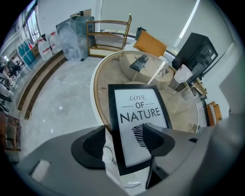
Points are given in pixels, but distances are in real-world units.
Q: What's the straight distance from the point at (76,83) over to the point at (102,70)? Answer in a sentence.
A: Between the point at (76,83) and the point at (102,70), the distance is 70.0 centimeters.
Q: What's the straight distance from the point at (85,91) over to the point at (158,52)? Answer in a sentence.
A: Between the point at (85,91) and the point at (158,52), the distance is 127.8 centimeters.
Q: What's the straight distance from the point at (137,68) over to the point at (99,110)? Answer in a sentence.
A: Between the point at (137,68) and the point at (99,110), the distance is 20.7 centimeters.
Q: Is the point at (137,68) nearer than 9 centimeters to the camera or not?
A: No.
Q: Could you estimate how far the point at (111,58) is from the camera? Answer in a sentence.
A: The point at (111,58) is at a depth of 25.9 centimeters.
